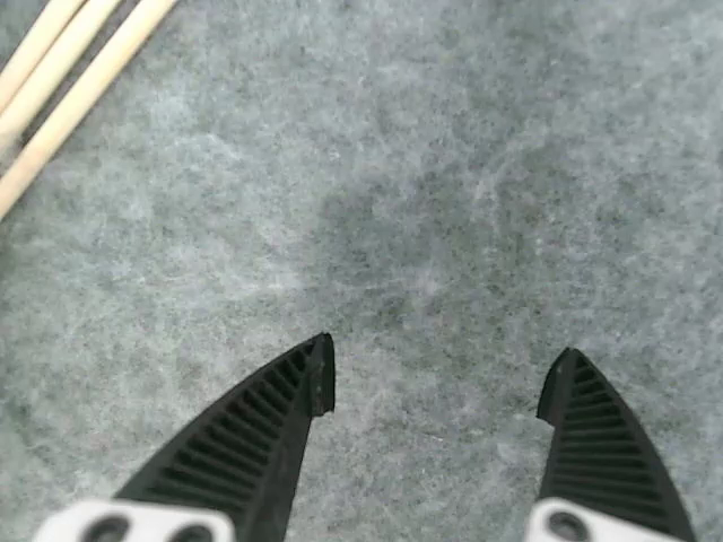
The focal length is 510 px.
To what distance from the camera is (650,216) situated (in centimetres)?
12.9

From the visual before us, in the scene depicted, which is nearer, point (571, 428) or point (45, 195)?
point (571, 428)

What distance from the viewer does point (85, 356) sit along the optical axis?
139mm

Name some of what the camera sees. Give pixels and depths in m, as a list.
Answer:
- table (452, 169): 0.129 m

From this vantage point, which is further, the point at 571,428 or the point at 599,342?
the point at 599,342

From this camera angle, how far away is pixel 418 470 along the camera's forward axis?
0.14 m

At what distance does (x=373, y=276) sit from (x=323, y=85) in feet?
0.16

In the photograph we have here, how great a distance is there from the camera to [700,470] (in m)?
0.13

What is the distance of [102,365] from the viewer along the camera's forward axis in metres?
0.14

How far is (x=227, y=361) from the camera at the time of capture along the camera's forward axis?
0.451 feet

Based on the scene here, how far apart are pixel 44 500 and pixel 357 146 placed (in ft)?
0.43

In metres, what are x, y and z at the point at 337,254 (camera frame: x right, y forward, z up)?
(-0.009, 0.133, 0.004)

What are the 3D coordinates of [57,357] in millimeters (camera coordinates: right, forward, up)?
(-86, 140, -23)

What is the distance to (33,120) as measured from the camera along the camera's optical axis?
133 millimetres

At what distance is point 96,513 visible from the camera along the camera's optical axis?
72mm

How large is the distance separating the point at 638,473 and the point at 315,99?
107mm
